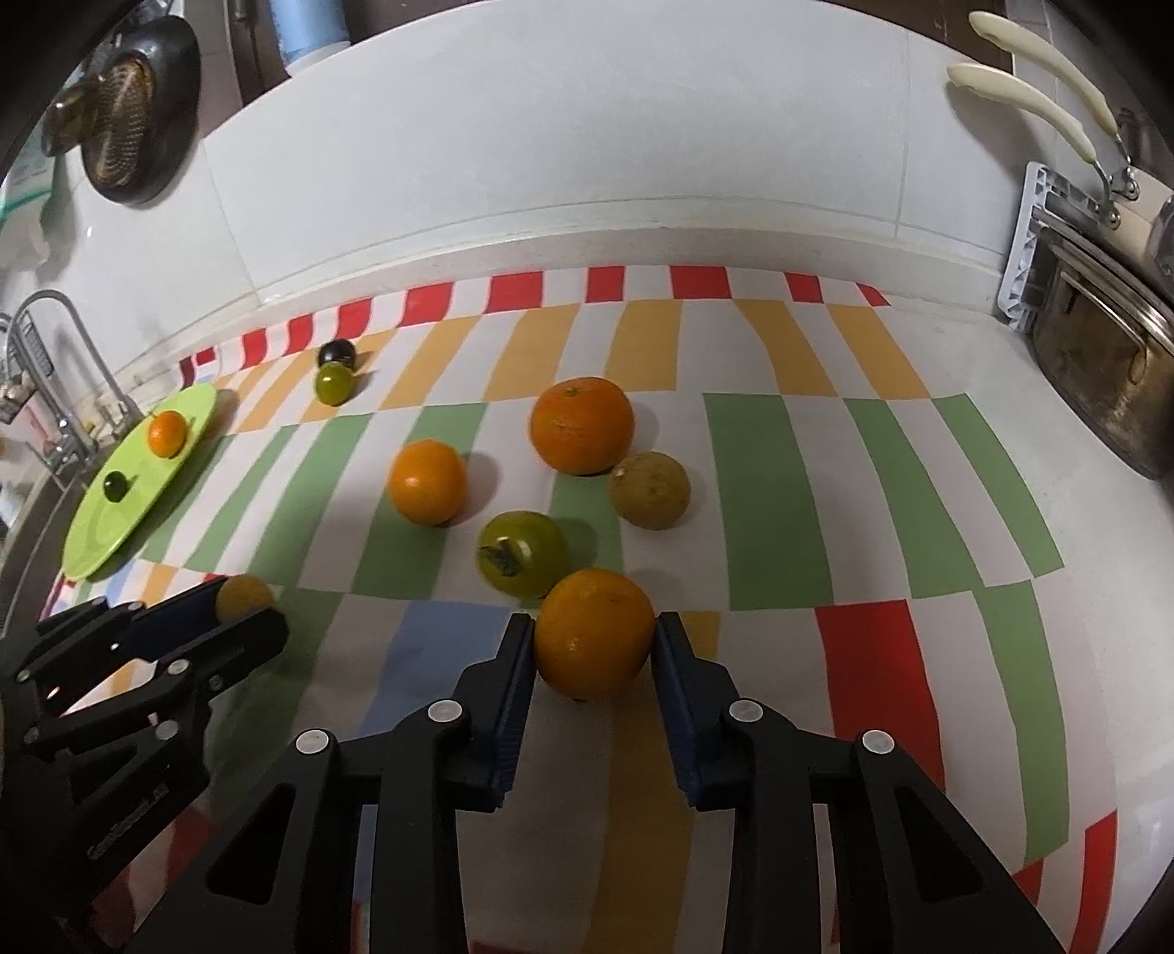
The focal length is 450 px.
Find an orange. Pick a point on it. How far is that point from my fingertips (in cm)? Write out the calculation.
Where the fingertips would meet: at (597, 629), depth ≈ 12.9 cm
Orange: at (593, 632), depth ≈ 10.3 cm
Forward = object depth − fingertip depth = 10.3 − 12.9 = -2.6 cm
Right of the fingertips ≈ -0.1 cm
Down from the fingertips ≈ -0.7 cm
Distance = √(forward² + right² + down²) = √((-2.6)² + (-0.1)² + (-0.7)²) = 2.7 cm
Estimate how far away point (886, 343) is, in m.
0.232
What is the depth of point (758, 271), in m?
0.288
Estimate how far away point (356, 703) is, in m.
0.128
